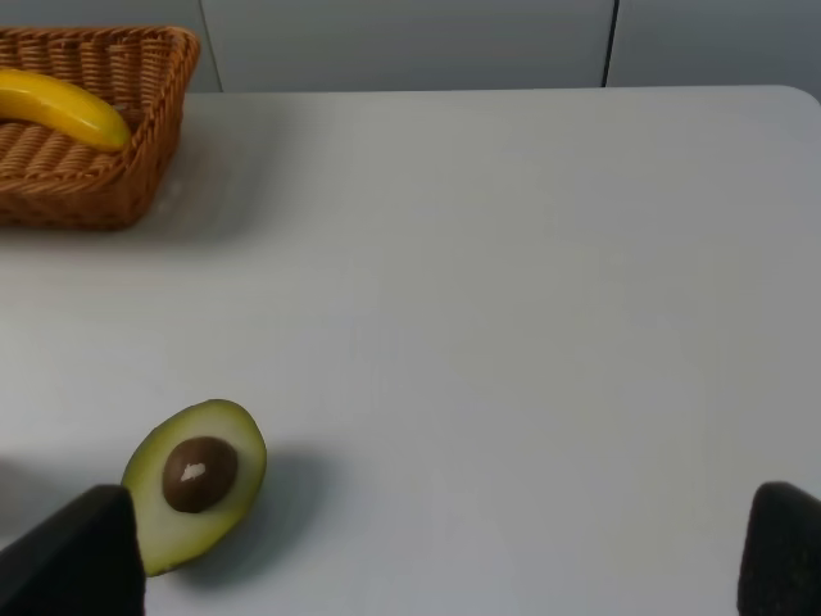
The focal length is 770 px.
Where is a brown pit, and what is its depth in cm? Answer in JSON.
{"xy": [195, 481], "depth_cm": 37.7}
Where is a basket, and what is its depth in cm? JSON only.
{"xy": [89, 180], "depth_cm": 49.9}
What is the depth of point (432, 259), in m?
0.531
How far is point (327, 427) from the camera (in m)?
0.444
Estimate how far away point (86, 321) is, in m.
0.508
